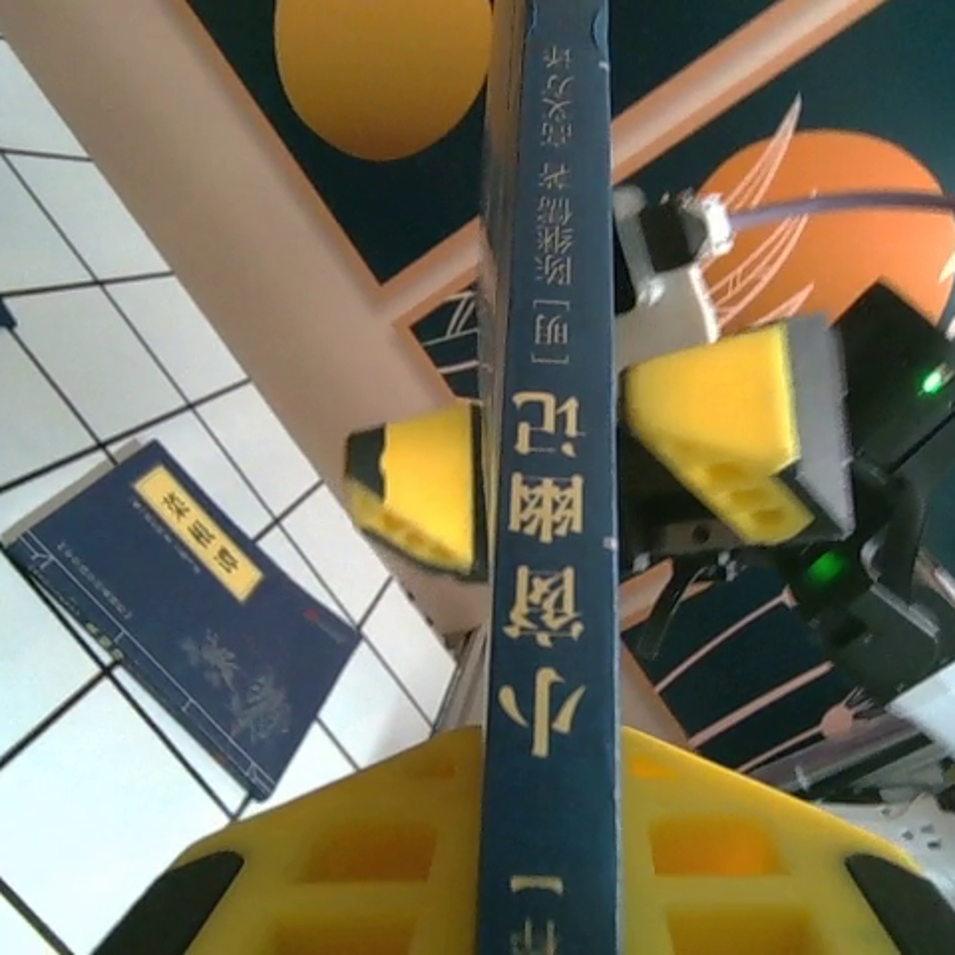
**Can u tell how long the blue book @ (241, 655) is**
186 mm

